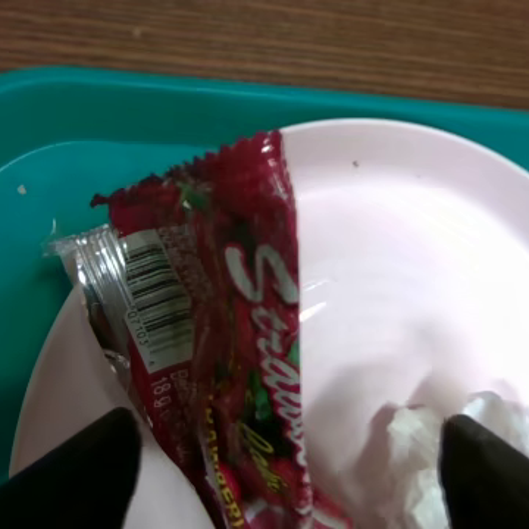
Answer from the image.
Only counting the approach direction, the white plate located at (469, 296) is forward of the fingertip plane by 6.7 centimetres.
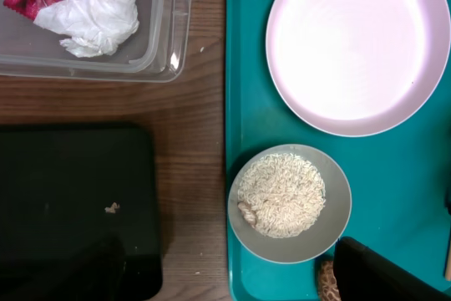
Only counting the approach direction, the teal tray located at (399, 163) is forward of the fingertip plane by 20.1 centimetres.
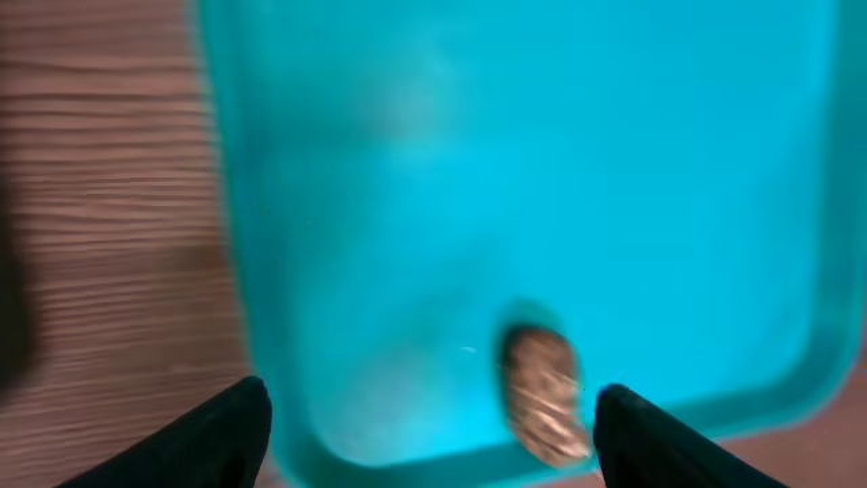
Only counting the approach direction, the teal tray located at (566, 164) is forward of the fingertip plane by 12.4 centimetres.
